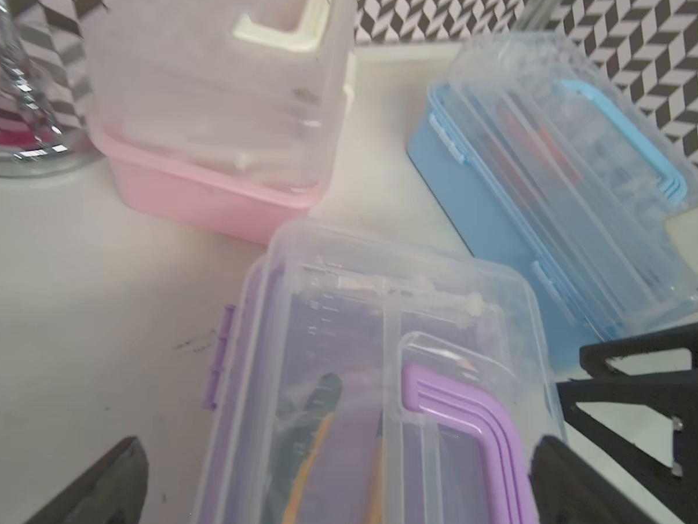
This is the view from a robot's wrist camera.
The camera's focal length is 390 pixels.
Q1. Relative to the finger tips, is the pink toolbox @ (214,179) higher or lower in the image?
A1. Higher.

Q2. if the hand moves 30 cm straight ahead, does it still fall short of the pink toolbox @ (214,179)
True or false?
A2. False.

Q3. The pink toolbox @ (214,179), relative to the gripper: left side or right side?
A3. Left.

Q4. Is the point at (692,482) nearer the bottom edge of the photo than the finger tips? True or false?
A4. True.

